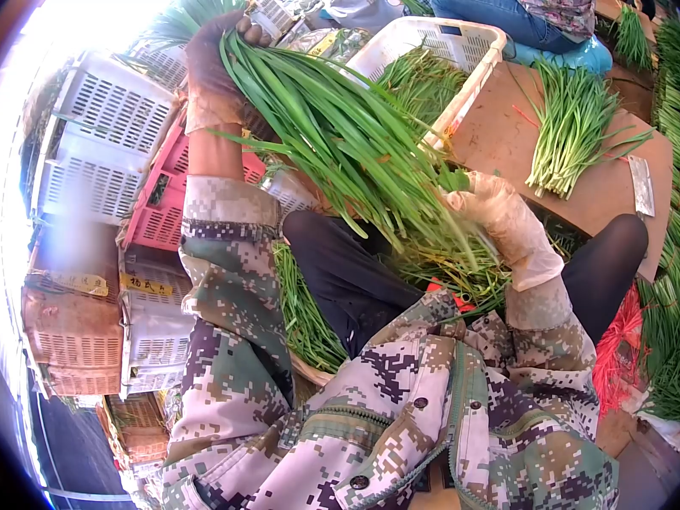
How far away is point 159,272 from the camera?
31.57 inches

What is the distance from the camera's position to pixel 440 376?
0.793ft

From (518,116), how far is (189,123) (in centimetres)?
67.4

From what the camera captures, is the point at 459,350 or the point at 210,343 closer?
the point at 210,343

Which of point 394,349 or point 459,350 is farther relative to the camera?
point 394,349

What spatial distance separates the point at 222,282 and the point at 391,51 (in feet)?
3.30

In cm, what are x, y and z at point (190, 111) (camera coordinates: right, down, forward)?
(-15.5, -14.3, 20.4)

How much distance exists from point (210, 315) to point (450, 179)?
279 millimetres

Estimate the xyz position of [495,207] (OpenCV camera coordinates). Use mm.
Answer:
(157, -48, 227)

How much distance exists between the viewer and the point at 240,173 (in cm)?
26.2

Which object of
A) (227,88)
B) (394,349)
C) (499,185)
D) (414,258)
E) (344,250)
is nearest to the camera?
(227,88)

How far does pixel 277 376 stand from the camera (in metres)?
0.27

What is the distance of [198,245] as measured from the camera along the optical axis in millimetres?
244

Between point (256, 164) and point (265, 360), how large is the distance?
0.66m

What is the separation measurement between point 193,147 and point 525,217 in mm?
352

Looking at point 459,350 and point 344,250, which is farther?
point 344,250

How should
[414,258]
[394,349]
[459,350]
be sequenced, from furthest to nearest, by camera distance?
[414,258] → [394,349] → [459,350]

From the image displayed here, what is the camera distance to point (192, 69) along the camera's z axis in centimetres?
17.8

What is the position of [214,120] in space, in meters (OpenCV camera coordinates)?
(-0.127, -0.132, 0.212)

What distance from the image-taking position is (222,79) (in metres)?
0.20

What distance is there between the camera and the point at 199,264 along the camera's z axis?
0.24 meters

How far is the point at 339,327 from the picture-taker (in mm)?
485

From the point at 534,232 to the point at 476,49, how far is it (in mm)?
828
